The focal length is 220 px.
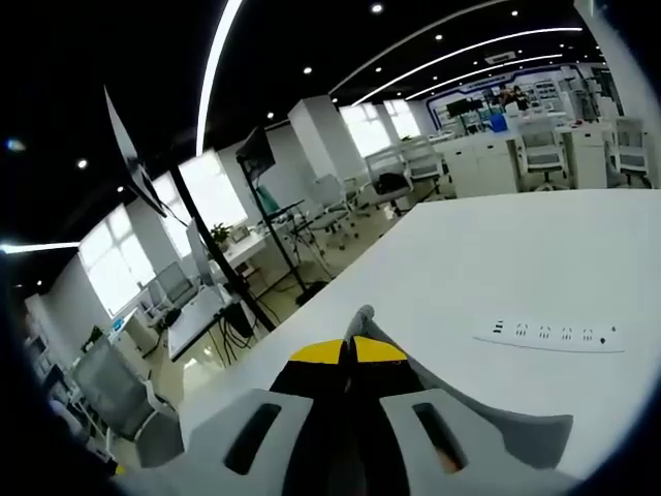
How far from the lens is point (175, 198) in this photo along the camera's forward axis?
3.436m

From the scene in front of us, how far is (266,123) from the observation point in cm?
426.8

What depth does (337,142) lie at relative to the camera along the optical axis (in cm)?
416.0

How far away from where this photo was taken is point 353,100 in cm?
502.2

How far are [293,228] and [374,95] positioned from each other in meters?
5.018

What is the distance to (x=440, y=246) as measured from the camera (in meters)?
0.568

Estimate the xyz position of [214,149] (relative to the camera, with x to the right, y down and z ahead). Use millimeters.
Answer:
(-2773, -2013, 3880)

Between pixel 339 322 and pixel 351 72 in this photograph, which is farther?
pixel 351 72

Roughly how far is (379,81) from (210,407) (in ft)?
19.807

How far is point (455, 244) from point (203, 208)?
4.534 metres

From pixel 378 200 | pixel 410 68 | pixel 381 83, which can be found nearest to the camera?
pixel 378 200

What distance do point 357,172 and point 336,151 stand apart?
2.073 feet

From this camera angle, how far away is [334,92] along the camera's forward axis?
14.074ft

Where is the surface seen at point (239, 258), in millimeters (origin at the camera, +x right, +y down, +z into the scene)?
(-937, 154, 1846)

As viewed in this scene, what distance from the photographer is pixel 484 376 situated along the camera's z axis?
213 mm

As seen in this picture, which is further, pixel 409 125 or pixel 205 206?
pixel 409 125

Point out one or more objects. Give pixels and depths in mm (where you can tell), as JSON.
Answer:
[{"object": "table", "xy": [465, 269], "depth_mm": 439}, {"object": "white power strip", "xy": [547, 333]}]

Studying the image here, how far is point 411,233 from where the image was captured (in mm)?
726
